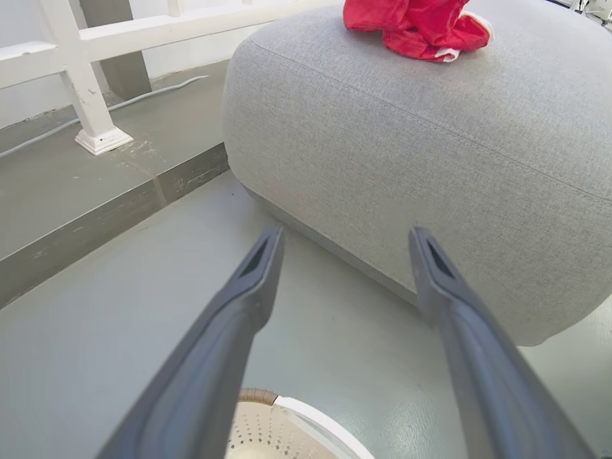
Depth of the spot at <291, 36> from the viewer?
380 mm
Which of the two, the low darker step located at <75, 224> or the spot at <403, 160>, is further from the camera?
The low darker step located at <75, 224>
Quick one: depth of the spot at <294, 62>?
365 mm
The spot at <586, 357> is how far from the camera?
487 mm
